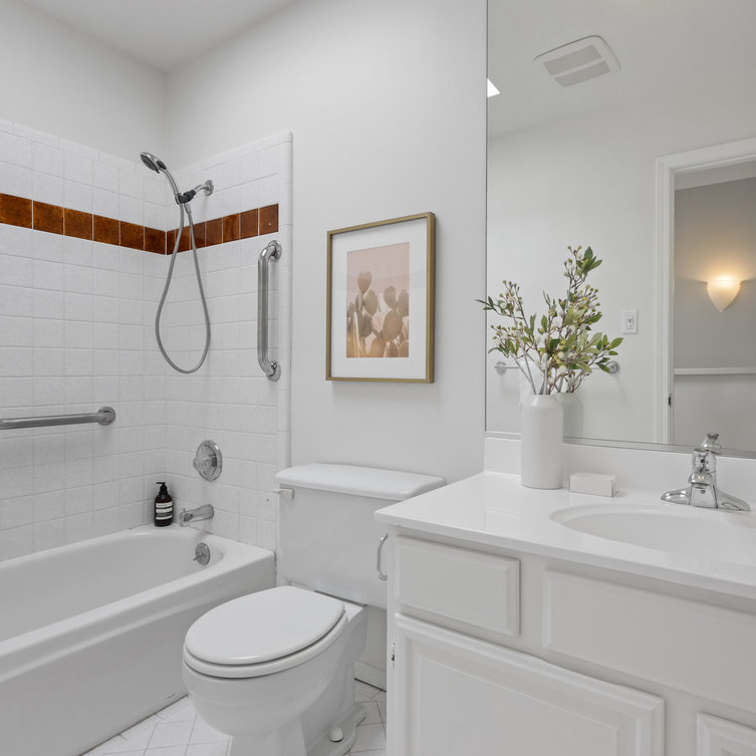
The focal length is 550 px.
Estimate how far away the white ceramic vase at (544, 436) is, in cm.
131.9
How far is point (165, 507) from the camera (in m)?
2.41
